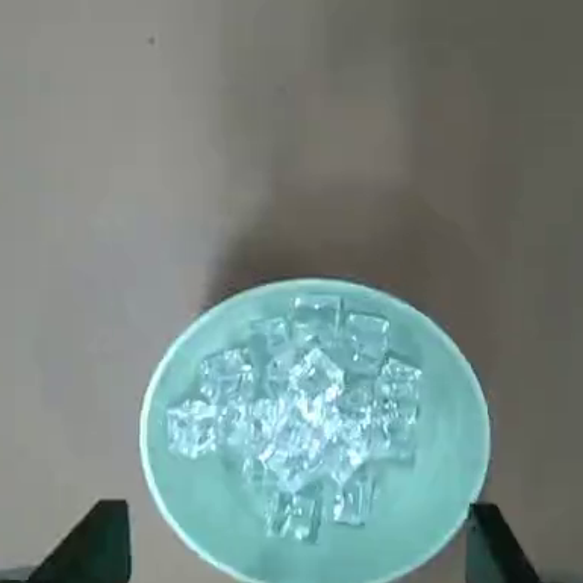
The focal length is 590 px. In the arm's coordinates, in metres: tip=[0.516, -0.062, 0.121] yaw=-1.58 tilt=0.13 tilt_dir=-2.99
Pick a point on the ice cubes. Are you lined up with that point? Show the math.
Ice cubes: at (308, 418)
Going straight down, the gripper lands at: (312, 381)
Gap right in the image ≈ -0.003 m
Gap up in the image ≈ -0.017 m
Image right, in the arm's axes = (cos(yaw), sin(yaw)) = (cos(-1.58), sin(-1.58)) = (-0.009, -1.000)
Image up, in the arm's axes = (-sin(yaw), cos(yaw)) = (1.000, -0.009)
Move = gap right × image right + gap up × image up = -0.003 × (-0.009, -1.000) + (-0.017) × (1.000, -0.009) = (-0.017, 0.003) m
New position = tip + move = (0.516, -0.062) + (-0.017, 0.003) = (0.499, -0.059) m
Distance to move = √((-0.017)² + 0.003²) = 0.017 m
Lined up (within 0.02 m)? 0.017 < 0.02, so yes
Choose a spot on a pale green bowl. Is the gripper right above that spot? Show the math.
Pale green bowl: at (311, 562)
Going straight down, the gripper lands at: (312, 381)
Gap right in the image ≈ -0.002 m
Gap up in the image ≈ -0.082 m
Image right, in the arm's axes = (cos(yaw), sin(yaw)) = (cos(-1.58), sin(-1.58)) = (-0.009, -1.000)
Image up, in the arm's axes = (-sin(yaw), cos(yaw)) = (1.000, -0.009)
Move = gap right × image right + gap up × image up = -0.002 × (-0.009, -1.000) + (-0.082) × (1.000, -0.009) = (-0.082, 0.003) m
New position = tip + move = (0.516, -0.062) + (-0.082, 0.003) = (0.434, -0.059) m
Distance to move = √((-0.082)² + 0.003²) = 0.082 m
Lined up (within 0.02 m)? 0.082 ≥ 0.02, so no
